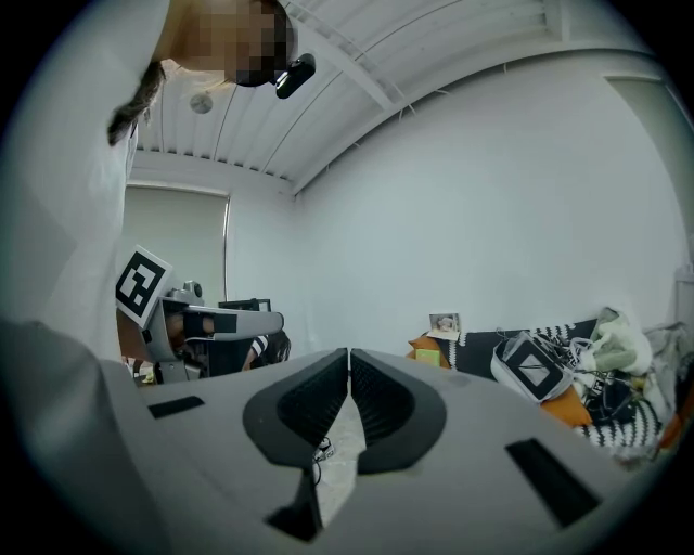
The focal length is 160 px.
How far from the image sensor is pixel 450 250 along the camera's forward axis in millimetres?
1081

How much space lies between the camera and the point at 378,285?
1.520 meters

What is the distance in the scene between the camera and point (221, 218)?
185.7 centimetres

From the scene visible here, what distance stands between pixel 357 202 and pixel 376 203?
0.880 feet

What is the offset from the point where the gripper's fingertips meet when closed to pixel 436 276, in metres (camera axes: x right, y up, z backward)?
(0.667, 0.028, -1.051)

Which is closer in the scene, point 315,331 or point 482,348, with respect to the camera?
point 482,348

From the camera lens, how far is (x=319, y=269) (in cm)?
216.4

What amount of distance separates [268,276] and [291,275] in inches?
13.34

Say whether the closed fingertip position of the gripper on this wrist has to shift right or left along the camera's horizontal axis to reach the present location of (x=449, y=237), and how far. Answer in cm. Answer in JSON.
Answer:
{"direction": "right", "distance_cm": 74.2}

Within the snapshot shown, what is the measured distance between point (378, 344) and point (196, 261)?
2.362 m

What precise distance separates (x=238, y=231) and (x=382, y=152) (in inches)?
78.75

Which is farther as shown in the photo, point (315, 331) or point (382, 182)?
point (315, 331)

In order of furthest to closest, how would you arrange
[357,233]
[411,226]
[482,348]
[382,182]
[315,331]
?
[315,331], [357,233], [382,182], [411,226], [482,348]

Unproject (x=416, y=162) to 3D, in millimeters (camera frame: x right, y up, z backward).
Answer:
(592, 981, -1216)

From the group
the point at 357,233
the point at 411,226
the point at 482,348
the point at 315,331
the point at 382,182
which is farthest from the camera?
the point at 315,331

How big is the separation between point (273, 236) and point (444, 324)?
2.325m

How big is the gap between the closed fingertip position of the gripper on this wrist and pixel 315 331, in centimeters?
233.2

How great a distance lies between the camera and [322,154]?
1.854 metres

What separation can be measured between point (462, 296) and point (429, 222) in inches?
23.94

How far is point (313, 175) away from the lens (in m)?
2.106

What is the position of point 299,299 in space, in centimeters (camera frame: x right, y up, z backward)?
(-74.1, -39.0, -237.5)

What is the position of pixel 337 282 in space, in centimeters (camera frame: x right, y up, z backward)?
(-13.6, -10.2, -191.0)

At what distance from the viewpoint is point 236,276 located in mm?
1840

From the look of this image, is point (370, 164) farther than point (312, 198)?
No

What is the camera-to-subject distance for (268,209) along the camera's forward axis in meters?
2.211

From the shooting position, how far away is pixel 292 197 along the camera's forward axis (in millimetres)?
2511

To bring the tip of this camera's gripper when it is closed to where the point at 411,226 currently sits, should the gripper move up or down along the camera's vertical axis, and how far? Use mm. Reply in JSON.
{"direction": "up", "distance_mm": 451}
